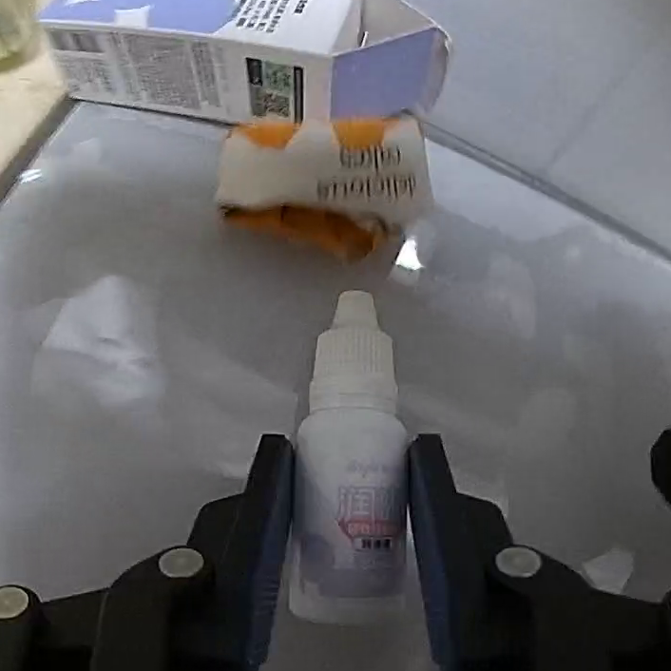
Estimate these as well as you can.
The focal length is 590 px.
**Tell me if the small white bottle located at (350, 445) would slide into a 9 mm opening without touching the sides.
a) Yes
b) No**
b

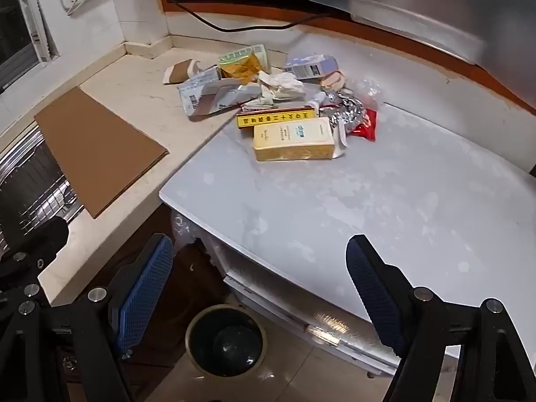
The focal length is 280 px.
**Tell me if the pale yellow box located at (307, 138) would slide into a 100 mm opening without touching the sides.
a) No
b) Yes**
b

